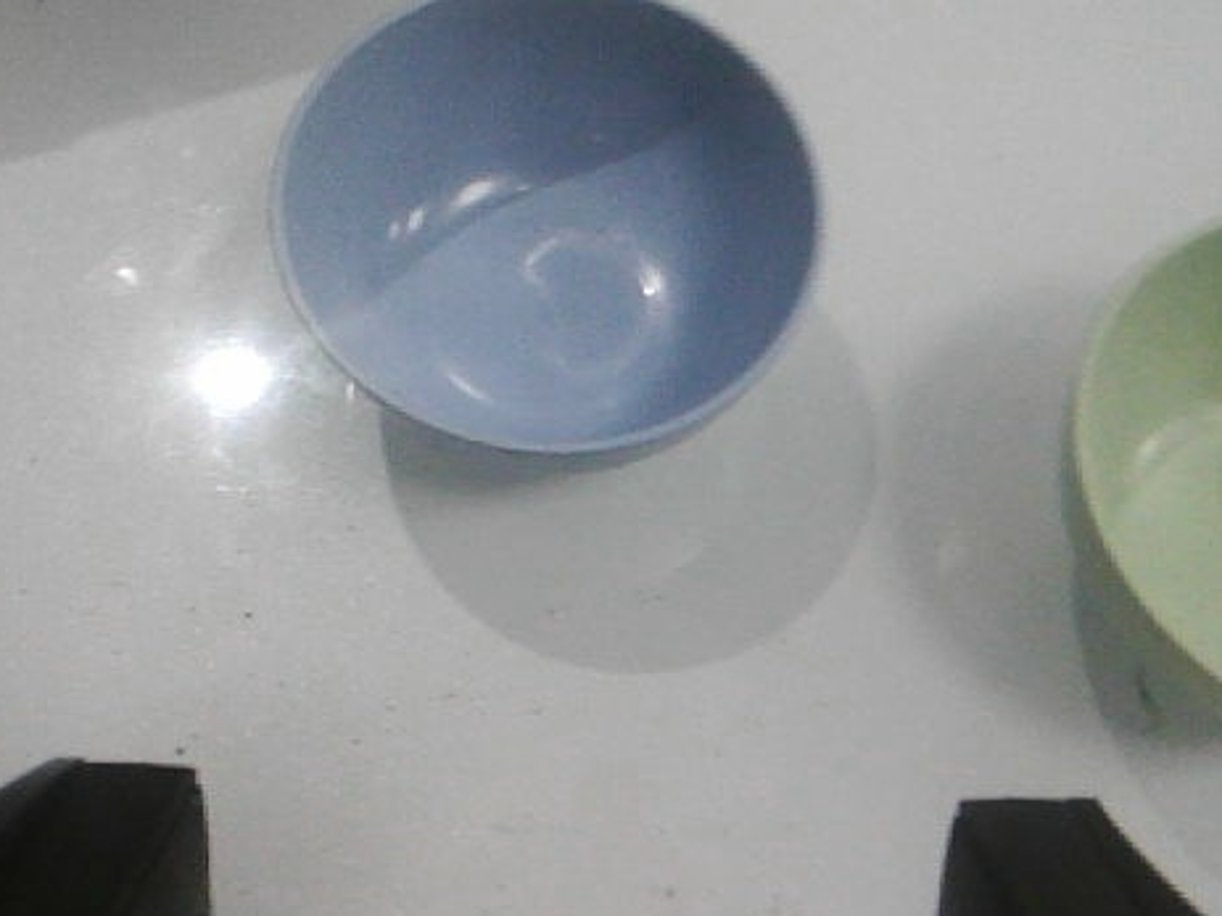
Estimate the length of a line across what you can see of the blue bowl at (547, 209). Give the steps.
Real size ≈ 13.3 cm
Opposite edges: (275, 224), (816, 224)
Size in the image = 816 - 275 = 541 px
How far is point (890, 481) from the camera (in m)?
0.355
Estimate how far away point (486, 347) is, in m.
0.366
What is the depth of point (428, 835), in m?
0.322
